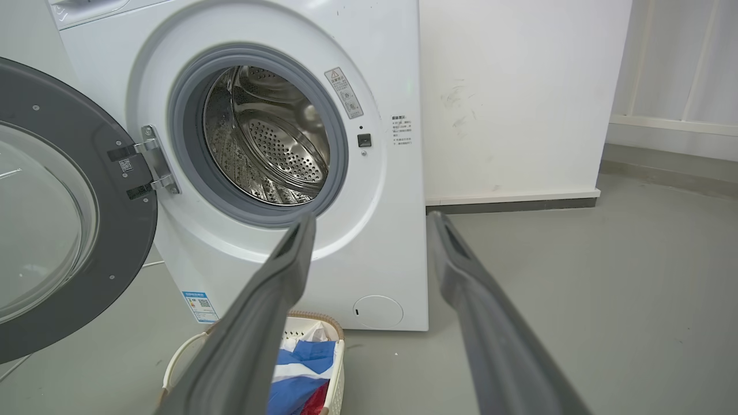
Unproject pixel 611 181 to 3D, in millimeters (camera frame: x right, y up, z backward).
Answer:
(1076, 90, -1228)

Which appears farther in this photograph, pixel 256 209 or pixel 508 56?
pixel 508 56

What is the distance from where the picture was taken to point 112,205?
0.491 meters

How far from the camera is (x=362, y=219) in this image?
0.552 metres

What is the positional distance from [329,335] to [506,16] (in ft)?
3.311

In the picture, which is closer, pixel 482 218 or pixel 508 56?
pixel 508 56

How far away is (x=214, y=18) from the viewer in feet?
1.406

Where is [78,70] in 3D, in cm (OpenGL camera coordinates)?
(-50.7, 23.0, -47.3)

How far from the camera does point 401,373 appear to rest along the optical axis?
1.984ft

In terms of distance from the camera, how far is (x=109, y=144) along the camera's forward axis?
1.557ft

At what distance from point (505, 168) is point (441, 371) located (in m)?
0.760

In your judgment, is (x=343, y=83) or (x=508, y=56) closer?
(x=343, y=83)

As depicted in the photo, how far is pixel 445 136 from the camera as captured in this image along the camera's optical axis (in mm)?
1040

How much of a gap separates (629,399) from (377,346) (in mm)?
495

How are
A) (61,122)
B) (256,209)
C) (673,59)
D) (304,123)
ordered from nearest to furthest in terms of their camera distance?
(61,122), (256,209), (304,123), (673,59)

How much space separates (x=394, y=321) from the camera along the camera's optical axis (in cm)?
65.7

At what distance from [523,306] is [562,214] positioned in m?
0.525

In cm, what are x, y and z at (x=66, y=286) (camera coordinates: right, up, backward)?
(-51.1, -14.3, -45.7)

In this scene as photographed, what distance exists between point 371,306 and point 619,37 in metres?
1.067

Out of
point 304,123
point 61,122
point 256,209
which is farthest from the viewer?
point 304,123

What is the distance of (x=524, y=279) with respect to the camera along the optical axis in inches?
31.38

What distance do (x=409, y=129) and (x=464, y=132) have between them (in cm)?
65.4

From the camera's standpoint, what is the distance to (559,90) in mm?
916
